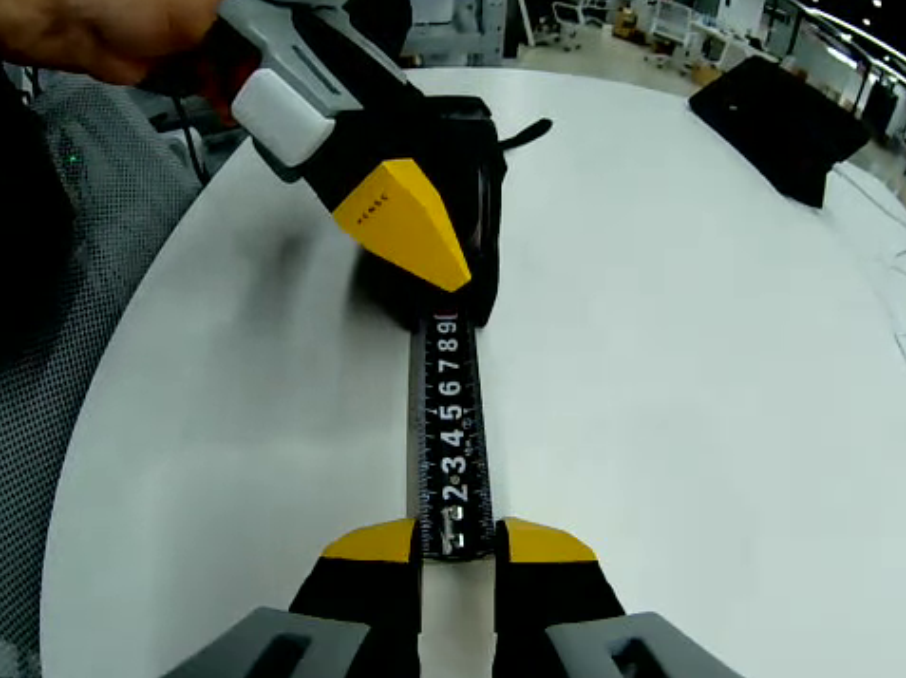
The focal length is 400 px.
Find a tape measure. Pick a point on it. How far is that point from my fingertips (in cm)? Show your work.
Where the fingertips would meet: pixel (473, 505), depth ~ 12.5 cm
Tape measure: pixel (449, 422), depth ~ 12.9 cm
Forward = object depth - fingertip depth = 12.9 - 12.5 = 0.4 cm
Right of the fingertips ~ -0.8 cm
Down from the fingertips ~ -2.9 cm
Total distance = sqrt(forward**2 + right**2 + down**2) = sqrt(0.4**2 + (-0.8)**2 + (-2.9)**2) = 3.0 cm
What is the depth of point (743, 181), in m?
0.30
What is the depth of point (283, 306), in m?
0.19
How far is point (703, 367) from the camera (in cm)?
17.2
